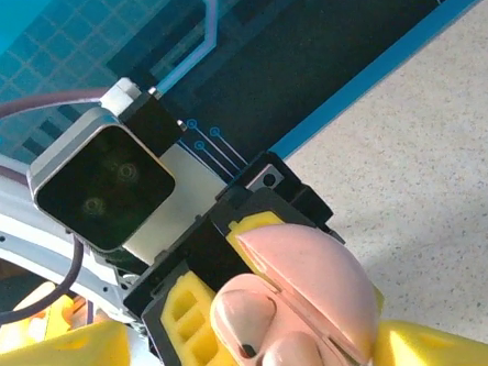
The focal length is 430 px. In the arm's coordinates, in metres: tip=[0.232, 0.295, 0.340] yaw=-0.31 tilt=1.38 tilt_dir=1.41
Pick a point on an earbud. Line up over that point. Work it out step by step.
Earbud: pixel (291, 364)
Where the gripper would land: (284, 364)
Gap right in the picture: about 0.002 m
Gap up in the picture: about 0.001 m
Picture right, in the arm's axes = (cos(yaw), sin(yaw)) = (cos(-0.31), sin(-0.31)) = (0.952, -0.305)
Picture up, in the arm's axes = (-sin(yaw), cos(yaw)) = (0.305, 0.952)
Move = gap right * picture right + gap up * picture up = 0.002 * (0.952, -0.305) + 0.001 * (0.305, 0.952) = (0.002, 0.000) m
Target = tip + move = (0.232, 0.295) + (0.002, 0.000) = (0.234, 0.295) m
Distance to move = sqrt(0.002^2 + 0.000^2) = 0.002 m
Lined up before moving (within 0.02 m)? 0.002 < 0.02, so yes
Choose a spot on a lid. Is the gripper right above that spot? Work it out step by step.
Lid: pixel (303, 259)
Where the gripper would land: (284, 364)
Gap right in the picture: about 0.014 m
Gap up in the picture: about 0.018 m
Picture right, in the arm's axes = (cos(yaw), sin(yaw)) = (cos(-0.31), sin(-0.31)) = (0.952, -0.305)
Picture up, in the arm's axes = (-sin(yaw), cos(yaw)) = (0.305, 0.952)
Move = gap right * picture right + gap up * picture up = 0.014 * (0.952, -0.305) + 0.018 * (0.305, 0.952) = (0.019, 0.013) m
Target = tip + move = (0.232, 0.295) + (0.019, 0.013) = (0.251, 0.308) m
Distance to move = sqrt(0.019^2 + 0.013^2) = 0.023 m
Lined up (within 0.02 m)? 0.023 >= 0.02, so no
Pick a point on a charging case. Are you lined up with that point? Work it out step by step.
Charging case: pixel (319, 286)
Where the gripper would land: (284, 364)
Gap right in the picture: about 0.017 m
Gap up in the picture: about 0.011 m
Picture right, in the arm's axes = (cos(yaw), sin(yaw)) = (cos(-0.31), sin(-0.31)) = (0.952, -0.305)
Picture up, in the arm's axes = (-sin(yaw), cos(yaw)) = (0.305, 0.952)
Move = gap right * picture right + gap up * picture up = 0.017 * (0.952, -0.305) + 0.011 * (0.305, 0.952) = (0.020, 0.005) m
Target = tip + move = (0.232, 0.295) + (0.020, 0.005) = (0.252, 0.300) m
Distance to move = sqrt(0.020^2 + 0.005^2) = 0.021 m
Lined up (within 0.02 m)? 0.021 >= 0.02, so no
